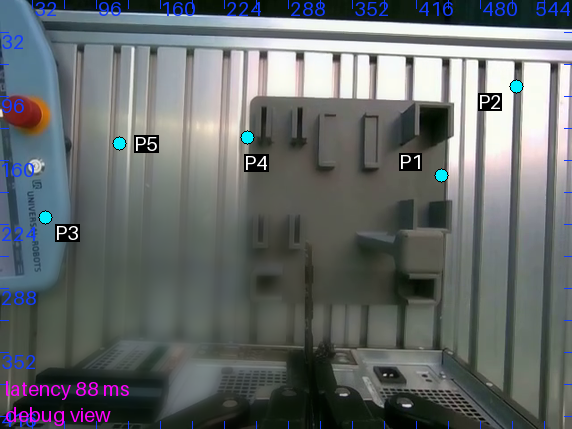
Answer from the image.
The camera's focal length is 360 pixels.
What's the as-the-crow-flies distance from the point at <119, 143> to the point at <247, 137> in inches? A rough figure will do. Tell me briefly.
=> About 5 in, straight-line.
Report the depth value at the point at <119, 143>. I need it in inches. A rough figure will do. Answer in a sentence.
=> I'd say 15 in.
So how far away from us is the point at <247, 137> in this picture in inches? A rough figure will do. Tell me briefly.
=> 15 in.
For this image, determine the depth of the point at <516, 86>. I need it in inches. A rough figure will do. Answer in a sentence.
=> The depth is 15 in.
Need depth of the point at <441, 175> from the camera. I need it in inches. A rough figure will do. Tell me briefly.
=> Roughly 15 in from the viewpoint.
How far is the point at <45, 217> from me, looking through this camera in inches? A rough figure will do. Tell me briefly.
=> Depth: 13 in.
